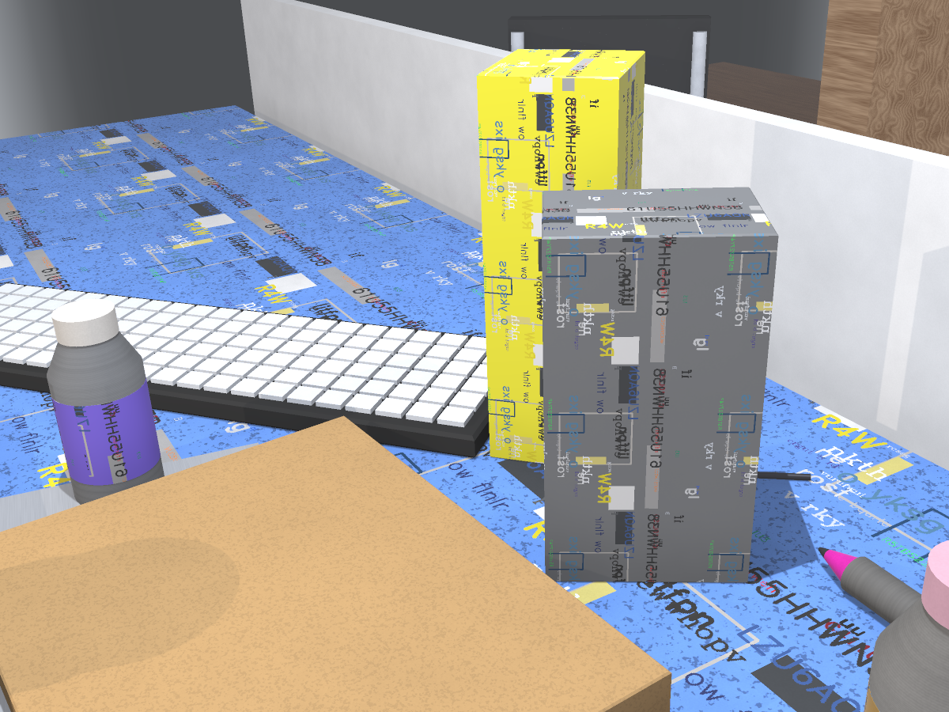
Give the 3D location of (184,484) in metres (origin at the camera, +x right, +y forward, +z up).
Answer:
(-0.145, 0.531, -0.064)

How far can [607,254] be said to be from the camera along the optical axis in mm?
416

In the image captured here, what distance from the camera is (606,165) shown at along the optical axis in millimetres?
497

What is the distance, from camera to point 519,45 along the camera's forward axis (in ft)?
7.396

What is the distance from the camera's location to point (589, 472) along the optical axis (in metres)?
0.459

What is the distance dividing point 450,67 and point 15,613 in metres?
0.673

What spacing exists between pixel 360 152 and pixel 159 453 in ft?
2.300

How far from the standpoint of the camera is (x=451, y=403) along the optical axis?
0.611 meters

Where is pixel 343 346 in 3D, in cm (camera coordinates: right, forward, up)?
(-8.5, 69.5, 0.6)

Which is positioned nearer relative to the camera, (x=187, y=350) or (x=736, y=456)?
(x=736, y=456)

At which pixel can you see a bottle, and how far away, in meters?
(101, 403), 0.526 meters

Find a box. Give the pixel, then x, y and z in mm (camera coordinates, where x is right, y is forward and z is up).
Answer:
(653, 380), at (74, 438, -10)

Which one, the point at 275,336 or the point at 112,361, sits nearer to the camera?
the point at 112,361

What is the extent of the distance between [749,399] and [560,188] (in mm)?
141

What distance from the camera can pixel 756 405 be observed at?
440 millimetres

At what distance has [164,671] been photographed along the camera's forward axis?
0.408 metres

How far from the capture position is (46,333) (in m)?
0.725

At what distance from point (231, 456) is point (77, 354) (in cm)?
9.2

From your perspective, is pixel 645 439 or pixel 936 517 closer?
pixel 645 439
